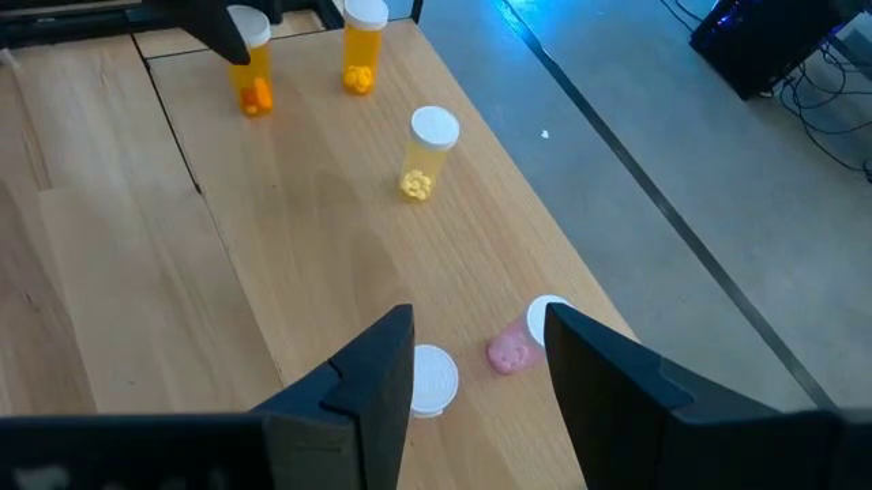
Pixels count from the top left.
Q: In a NumPy image array indexed as img[row, col] with row 0 at the top, is the row index of the yellow bottle at pixel column 425, row 153 smaller than that of the white-capped bottle at pixel column 432, row 377?
A. no B. yes
A: B.
Q: A curtain is raised over the photo from its bottom edge. Which of the yellow bottle at pixel column 425, row 153 or the white-capped bottle at pixel column 432, row 377 gets covered first?
A. the yellow bottle B. the white-capped bottle
A: B.
